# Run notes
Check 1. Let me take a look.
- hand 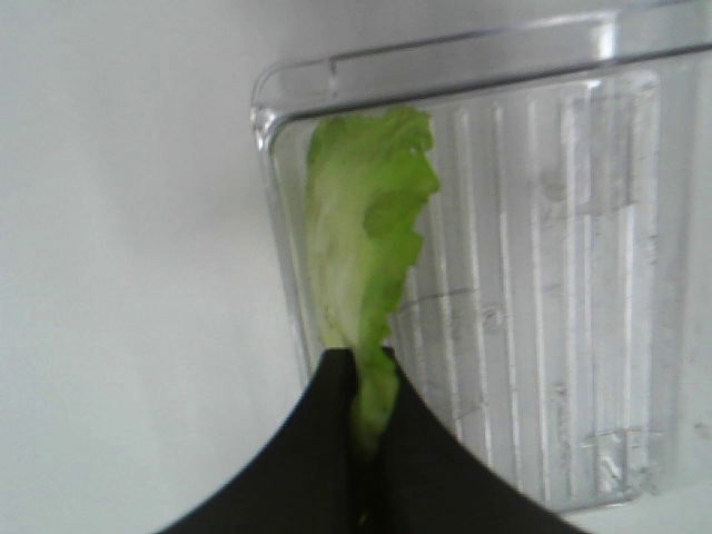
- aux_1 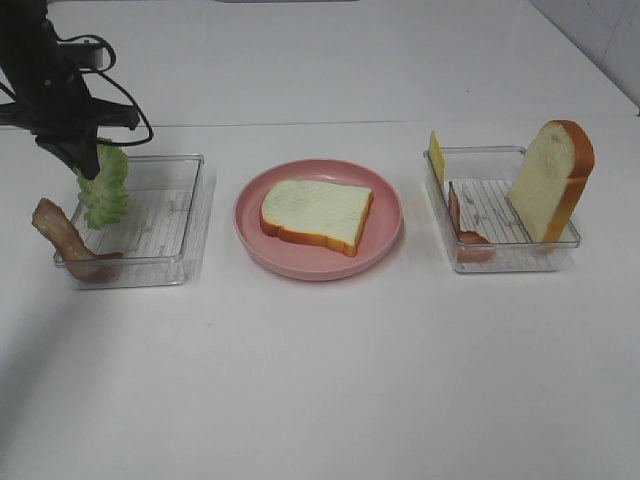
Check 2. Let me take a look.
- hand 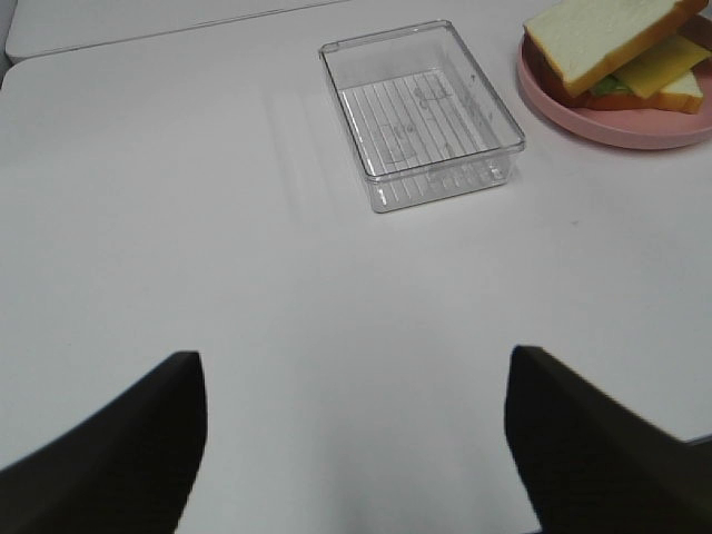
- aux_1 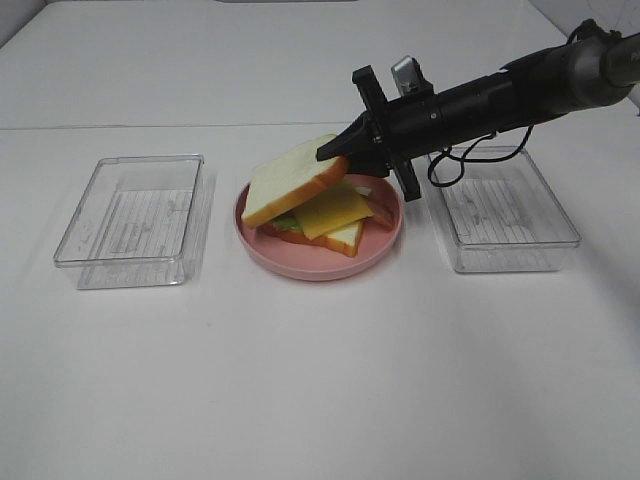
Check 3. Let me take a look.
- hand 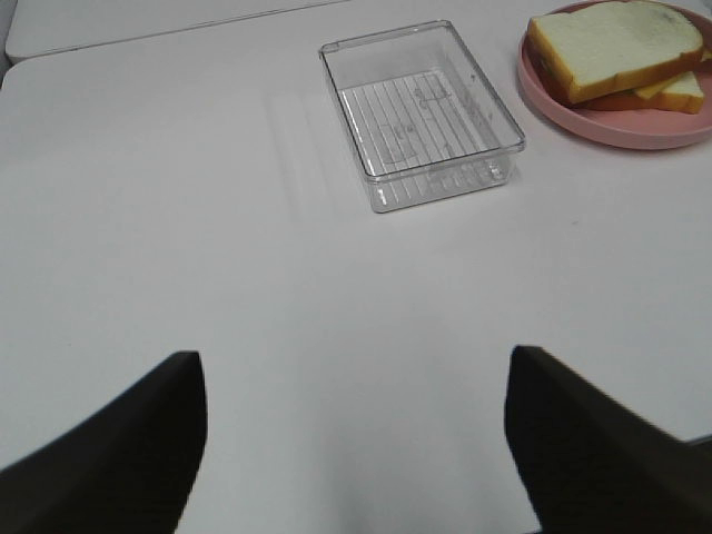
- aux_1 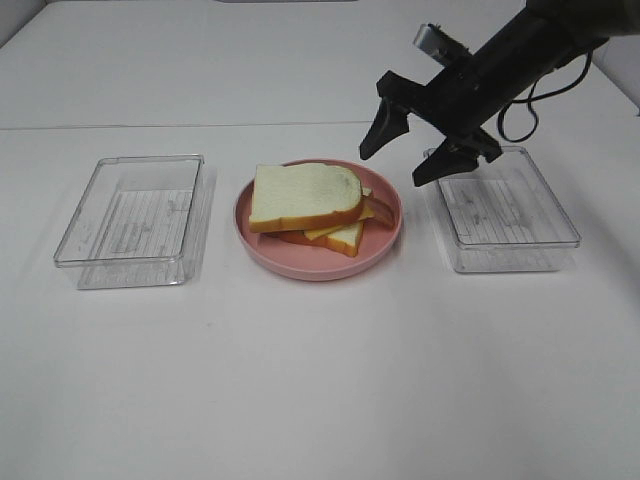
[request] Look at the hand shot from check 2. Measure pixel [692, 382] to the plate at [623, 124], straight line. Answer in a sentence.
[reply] The distance is about 0.248 metres.
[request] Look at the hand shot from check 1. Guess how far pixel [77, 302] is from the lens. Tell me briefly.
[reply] 0.190 metres, roughly.
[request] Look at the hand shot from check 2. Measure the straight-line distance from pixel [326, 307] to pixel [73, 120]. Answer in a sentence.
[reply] I'd say 0.351 metres.
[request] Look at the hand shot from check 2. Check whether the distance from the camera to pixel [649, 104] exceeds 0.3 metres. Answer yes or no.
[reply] Yes.
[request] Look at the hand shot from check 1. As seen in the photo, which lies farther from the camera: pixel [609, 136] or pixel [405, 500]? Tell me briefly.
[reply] pixel [609, 136]
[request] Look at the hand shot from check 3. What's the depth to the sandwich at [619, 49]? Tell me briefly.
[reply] Roughly 0.502 metres from the viewpoint.
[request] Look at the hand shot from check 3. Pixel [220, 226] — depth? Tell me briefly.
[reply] 0.466 metres from the camera.
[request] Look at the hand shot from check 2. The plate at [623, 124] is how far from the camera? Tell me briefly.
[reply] Maybe 0.505 metres.
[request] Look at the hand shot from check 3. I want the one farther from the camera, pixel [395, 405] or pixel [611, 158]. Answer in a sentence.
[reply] That's pixel [611, 158].
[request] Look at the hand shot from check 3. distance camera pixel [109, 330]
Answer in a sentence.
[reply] I'd estimate 0.410 metres.
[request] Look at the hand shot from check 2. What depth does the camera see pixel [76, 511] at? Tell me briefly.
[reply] Looks like 0.067 metres.
